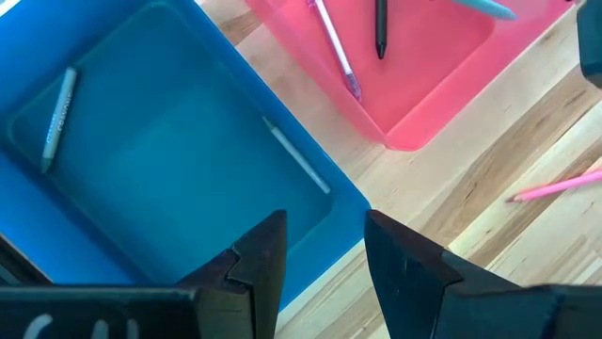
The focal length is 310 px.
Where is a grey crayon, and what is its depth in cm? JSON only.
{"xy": [66, 94], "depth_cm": 24.4}
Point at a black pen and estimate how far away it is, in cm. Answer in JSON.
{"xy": [379, 38], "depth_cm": 26.7}
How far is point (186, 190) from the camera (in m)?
0.264
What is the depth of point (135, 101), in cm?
25.5
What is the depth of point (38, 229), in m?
0.210
